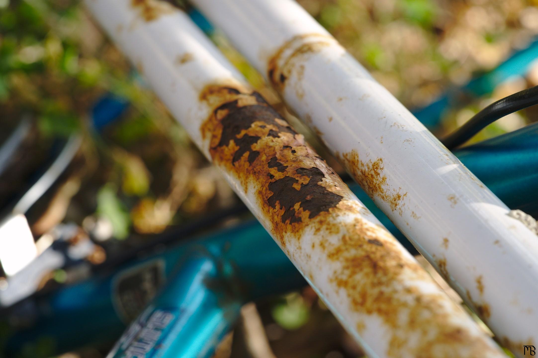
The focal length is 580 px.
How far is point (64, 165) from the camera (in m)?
0.43
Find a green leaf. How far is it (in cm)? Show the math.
Location: (113, 210)
Opposite edges: (103, 187), (125, 237)
Apparent span = sqrt((125 - 103)^2 + (237 - 187)^2) = 55 px
True span: about 4.0 cm
Depth = focal length * true span / apparent span = 580 * 4.0 / 55 = 42.2 cm
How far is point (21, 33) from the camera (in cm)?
41.2
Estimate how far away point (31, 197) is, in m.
0.40
